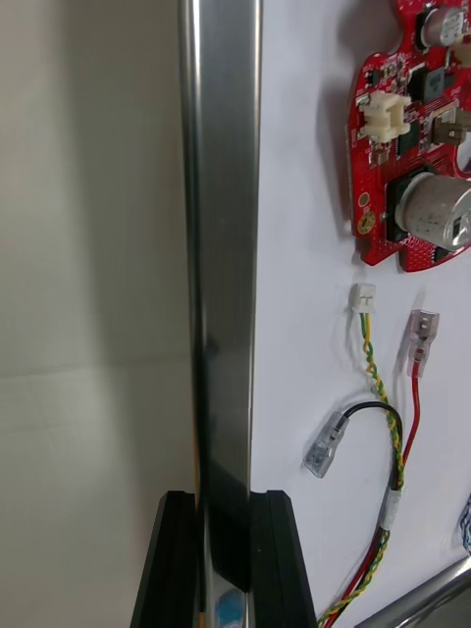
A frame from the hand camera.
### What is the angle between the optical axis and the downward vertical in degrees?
34

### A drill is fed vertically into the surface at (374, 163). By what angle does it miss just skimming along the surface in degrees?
89

